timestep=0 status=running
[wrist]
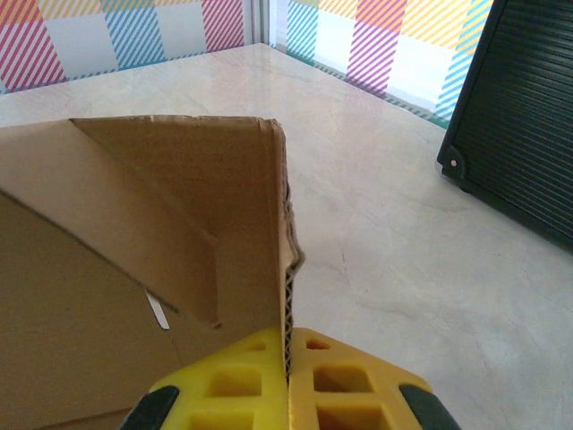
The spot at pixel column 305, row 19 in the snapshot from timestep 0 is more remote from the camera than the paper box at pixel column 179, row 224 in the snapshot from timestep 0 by 51.5 centimeters.
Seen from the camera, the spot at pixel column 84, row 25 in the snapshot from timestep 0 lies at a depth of 56.3 centimeters.
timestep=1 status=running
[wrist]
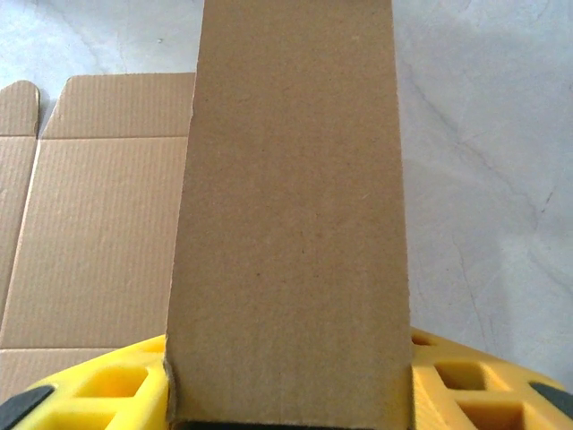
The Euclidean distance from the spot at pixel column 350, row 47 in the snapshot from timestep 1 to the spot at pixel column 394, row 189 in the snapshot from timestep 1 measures 3.8 centimeters.
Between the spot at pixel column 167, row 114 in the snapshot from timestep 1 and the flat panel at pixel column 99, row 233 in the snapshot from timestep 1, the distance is 9.6 centimeters.
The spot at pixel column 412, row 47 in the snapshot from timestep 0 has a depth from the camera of 47.7 centimeters.
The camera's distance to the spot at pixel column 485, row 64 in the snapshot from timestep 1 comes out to 26.3 centimeters.
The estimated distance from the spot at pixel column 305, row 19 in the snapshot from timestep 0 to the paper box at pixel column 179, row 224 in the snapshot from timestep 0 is 63.0 centimeters.
